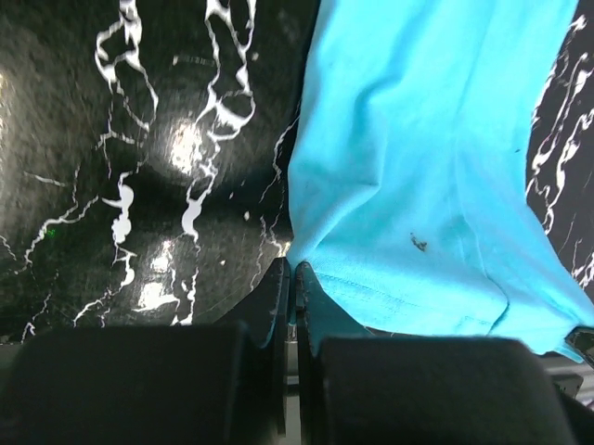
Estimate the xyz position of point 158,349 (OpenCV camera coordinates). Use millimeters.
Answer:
(-14, 12, 35)

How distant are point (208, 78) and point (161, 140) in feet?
0.12

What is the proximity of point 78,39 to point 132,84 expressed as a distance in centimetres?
2.5

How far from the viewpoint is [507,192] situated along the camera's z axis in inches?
10.39

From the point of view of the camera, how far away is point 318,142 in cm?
19.7

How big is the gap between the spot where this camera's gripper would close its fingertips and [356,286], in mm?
36

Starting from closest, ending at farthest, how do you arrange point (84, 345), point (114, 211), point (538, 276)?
point (84, 345) < point (114, 211) < point (538, 276)

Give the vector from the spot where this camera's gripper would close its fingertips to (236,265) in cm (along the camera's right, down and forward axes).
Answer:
(-3.4, 0.4, 6.2)

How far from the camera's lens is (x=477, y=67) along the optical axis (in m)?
0.24

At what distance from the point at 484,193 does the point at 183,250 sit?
8.07 inches

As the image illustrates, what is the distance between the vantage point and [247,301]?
0.10 metres

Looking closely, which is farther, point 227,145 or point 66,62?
point 227,145

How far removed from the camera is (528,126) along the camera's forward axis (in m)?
0.28

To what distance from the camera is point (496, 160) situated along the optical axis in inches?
10.63

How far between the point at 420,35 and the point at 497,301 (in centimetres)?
15.9

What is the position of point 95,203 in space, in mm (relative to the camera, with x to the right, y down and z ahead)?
(-95, -10, 167)

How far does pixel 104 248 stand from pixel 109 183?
3.3cm

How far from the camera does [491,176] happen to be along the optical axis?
263 millimetres

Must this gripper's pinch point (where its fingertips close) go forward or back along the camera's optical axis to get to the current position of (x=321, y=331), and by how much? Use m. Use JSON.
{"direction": "back", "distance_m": 0.073}

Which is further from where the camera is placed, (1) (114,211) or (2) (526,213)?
(2) (526,213)

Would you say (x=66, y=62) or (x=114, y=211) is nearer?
(x=66, y=62)

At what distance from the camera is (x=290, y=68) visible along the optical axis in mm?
192

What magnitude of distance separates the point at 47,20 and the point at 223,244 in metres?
0.12

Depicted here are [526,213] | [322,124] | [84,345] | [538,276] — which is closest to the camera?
[84,345]

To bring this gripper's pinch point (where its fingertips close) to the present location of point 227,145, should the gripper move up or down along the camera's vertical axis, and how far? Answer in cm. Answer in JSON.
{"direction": "up", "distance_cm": 6.1}

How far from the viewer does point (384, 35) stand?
20.5 centimetres

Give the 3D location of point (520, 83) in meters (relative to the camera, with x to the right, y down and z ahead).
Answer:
(0.164, -0.105, 0.265)
